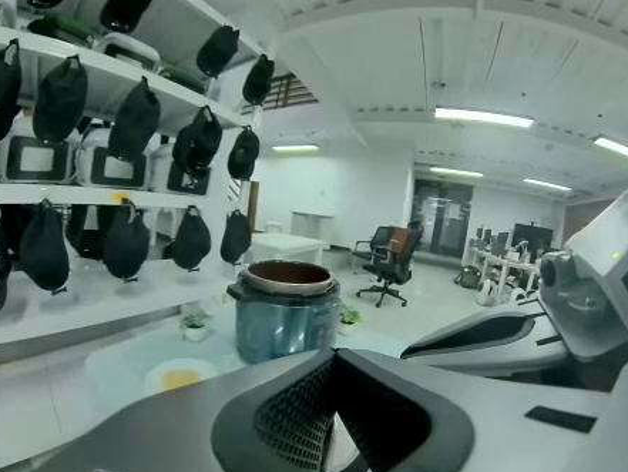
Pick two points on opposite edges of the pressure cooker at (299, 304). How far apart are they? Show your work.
Actual size ≈ 22.6 cm
Opposite edges: (236, 315), (337, 298)
Apparent size = sqrt((337 - 236)^2 + (315 - 298)^2) = 102 px
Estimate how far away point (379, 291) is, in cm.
293.9
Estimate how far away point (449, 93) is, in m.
2.322
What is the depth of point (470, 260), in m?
4.637
